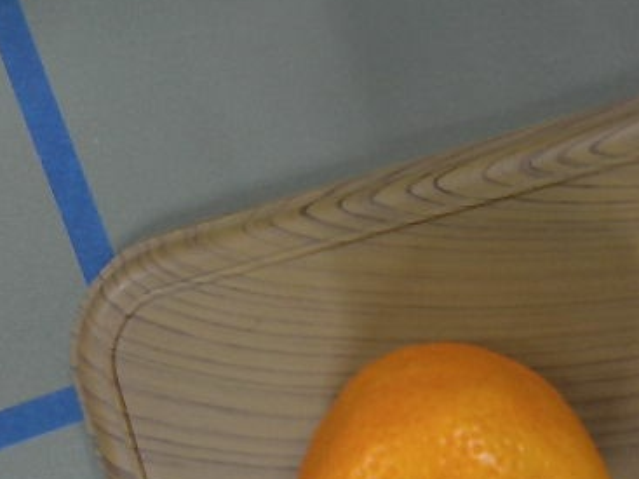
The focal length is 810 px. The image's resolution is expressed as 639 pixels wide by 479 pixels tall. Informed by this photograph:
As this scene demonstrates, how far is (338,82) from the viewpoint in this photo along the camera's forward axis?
0.21 metres

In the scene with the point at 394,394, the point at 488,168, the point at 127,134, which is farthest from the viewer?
the point at 127,134

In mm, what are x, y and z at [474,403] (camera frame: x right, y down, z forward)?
(31, 33, 164)

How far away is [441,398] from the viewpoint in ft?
0.54

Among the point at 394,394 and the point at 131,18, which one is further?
the point at 131,18

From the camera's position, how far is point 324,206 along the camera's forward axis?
0.20m

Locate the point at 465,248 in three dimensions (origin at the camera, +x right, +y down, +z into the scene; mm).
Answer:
(36, 2, 199)

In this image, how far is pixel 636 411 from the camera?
197 millimetres

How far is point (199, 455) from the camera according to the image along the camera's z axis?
0.697 feet

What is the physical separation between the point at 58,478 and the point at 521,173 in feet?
0.49

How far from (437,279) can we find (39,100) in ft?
0.39

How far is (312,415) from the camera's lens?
208 millimetres

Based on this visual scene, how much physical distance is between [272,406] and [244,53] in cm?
9.2

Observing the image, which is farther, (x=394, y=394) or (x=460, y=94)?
(x=460, y=94)

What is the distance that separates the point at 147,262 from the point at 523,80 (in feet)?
0.35

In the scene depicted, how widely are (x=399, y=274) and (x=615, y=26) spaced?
8.4 centimetres

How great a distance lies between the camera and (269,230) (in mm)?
206

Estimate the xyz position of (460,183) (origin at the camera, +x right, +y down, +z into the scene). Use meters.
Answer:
(0.035, -0.014, 0.199)

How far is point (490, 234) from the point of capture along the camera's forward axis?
19.8cm

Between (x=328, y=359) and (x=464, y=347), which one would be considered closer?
(x=464, y=347)

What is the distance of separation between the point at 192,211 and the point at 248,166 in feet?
0.06

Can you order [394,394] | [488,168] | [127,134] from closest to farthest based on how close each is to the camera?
1. [394,394]
2. [488,168]
3. [127,134]

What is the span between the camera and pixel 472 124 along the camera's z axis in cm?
20.8
